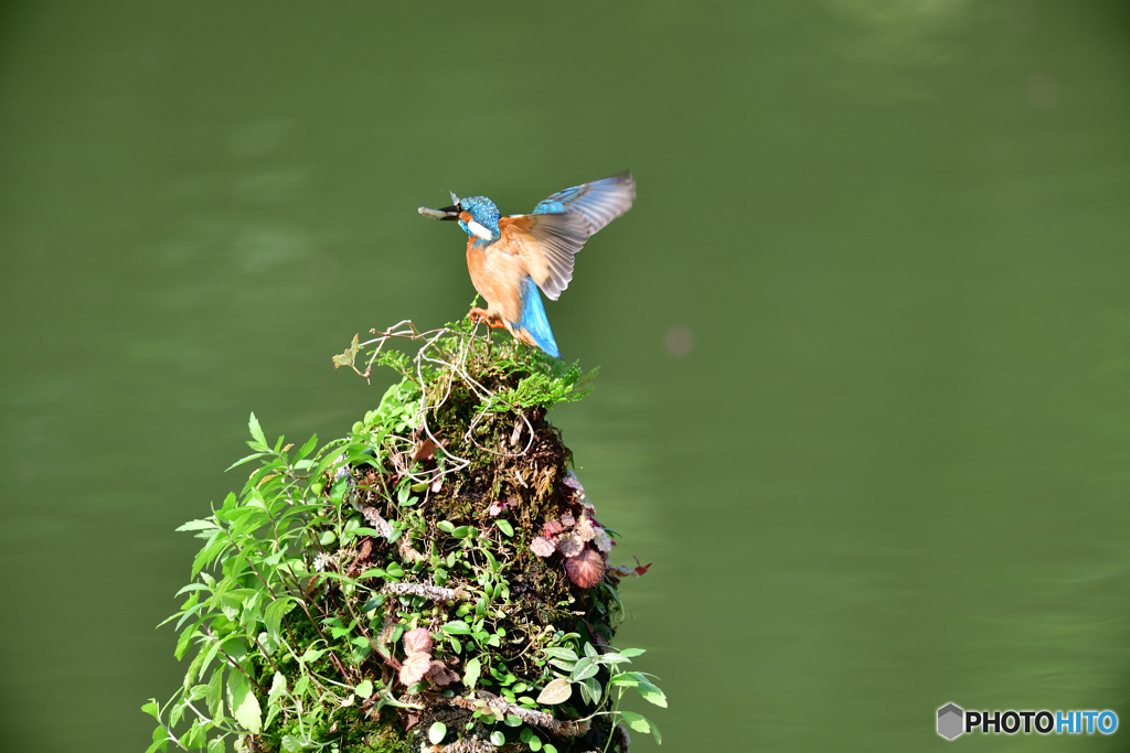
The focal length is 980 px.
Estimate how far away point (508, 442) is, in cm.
67.6
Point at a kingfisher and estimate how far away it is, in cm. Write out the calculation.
Location: (532, 251)
Endpoints: (469, 313), (629, 173)
Size in the image = sqrt((629 - 469)^2 + (313 - 173)^2) = 213 px
Real size ≈ 15.5 cm
Distance from the camera = focal length * real size / size in the image = 980 * 15.5 / 213 = 71.3 cm
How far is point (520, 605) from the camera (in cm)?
65.1
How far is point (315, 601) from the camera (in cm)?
66.2
